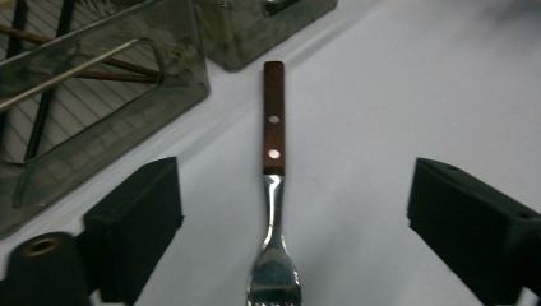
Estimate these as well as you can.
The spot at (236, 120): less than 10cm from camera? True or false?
false
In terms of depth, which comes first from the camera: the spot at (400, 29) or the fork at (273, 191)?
fork at (273, 191)
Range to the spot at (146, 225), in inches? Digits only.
2.8
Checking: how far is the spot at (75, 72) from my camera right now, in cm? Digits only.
12.1
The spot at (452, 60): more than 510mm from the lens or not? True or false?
false
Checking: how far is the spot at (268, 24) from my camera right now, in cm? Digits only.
21.2
